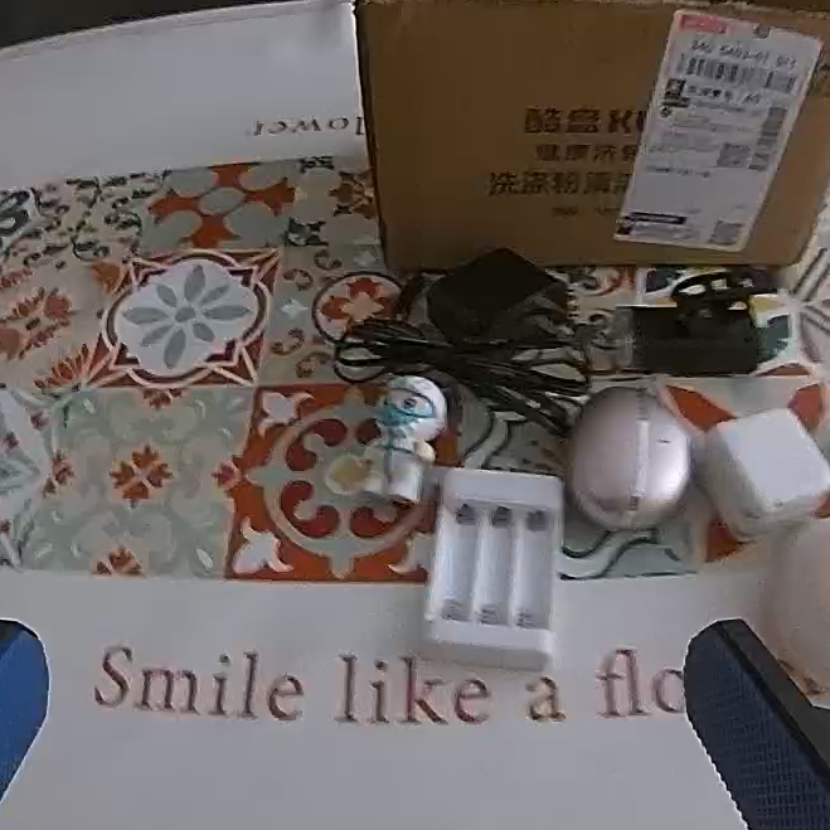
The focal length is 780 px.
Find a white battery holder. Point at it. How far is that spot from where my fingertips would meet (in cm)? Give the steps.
Where the fingertips would meet: pixel (364, 610), depth ≈ 13.1 cm
White battery holder: pixel (491, 578), depth ≈ 28.4 cm
Ahead = object depth - fingertip depth = 28.4 - 13.1 = 15.3 cm
Right of the fingertips ≈ 4.8 cm
Down from the fingertips ≈ 2.9 cm
Distance = sqrt(ahead^2 + right^2 + down^2) = sqrt(15.3^2 + 4.8^2 + 2.9^2) = 16.3 cm
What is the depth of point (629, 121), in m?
0.315
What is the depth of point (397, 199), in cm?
36.2
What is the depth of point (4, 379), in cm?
38.1
